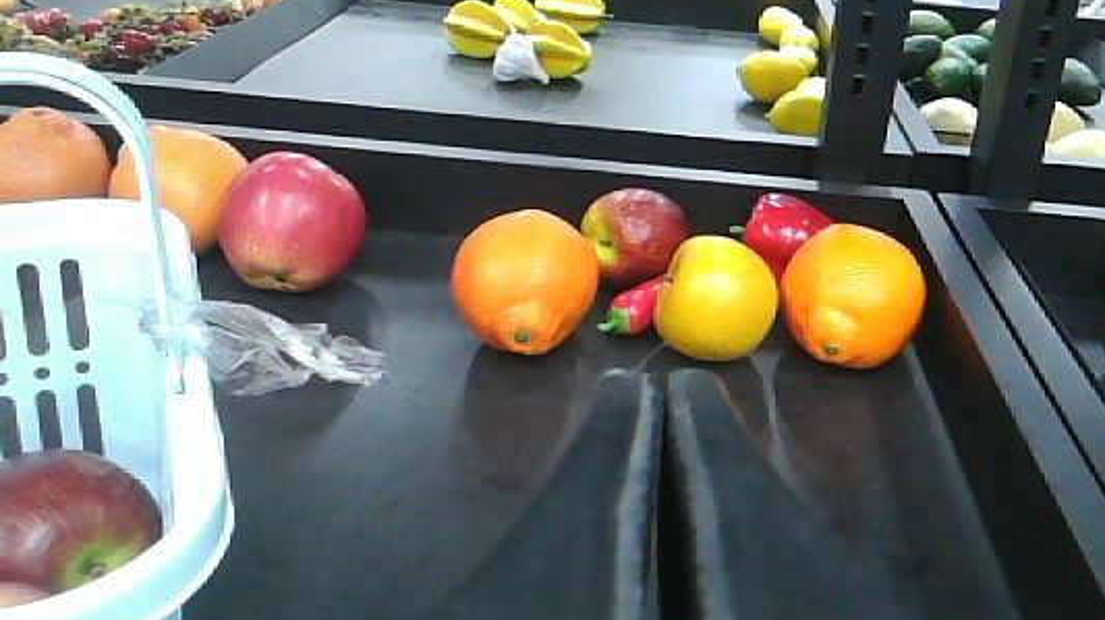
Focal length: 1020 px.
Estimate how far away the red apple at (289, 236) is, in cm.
70.7
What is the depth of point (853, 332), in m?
0.662
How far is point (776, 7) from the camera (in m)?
1.563
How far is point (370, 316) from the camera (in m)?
0.717
